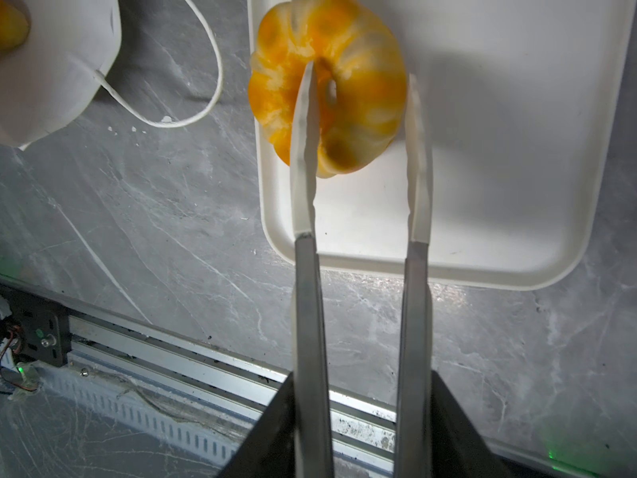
As far as I can tell, point (436, 69) is 158 mm from the camera.
As far as I can tell, the metal rail @ (169, 343) is 312 mm from the camera.
As far as I can tell, point (73, 238) is 325 mm from the camera.
As far as I can tell, point (545, 192) is 148 mm from the camera.
As far as I can tell, point (233, 447) is 299 mm from the camera.
